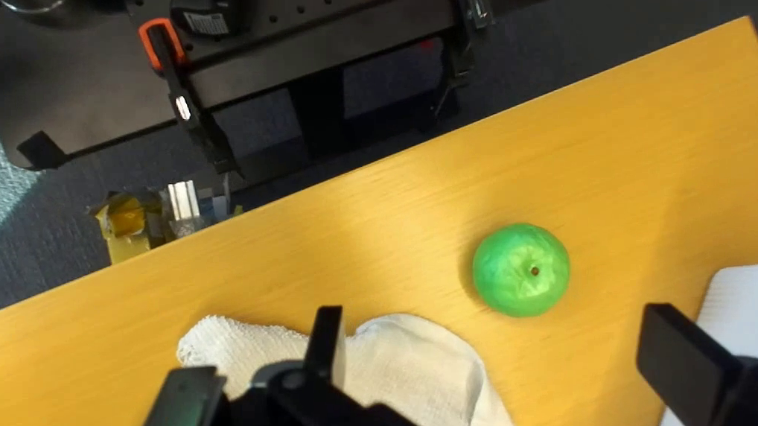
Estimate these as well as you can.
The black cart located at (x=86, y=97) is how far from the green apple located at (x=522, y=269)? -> around 39.8 cm
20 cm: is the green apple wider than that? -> no
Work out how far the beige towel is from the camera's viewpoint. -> around 47.0 cm
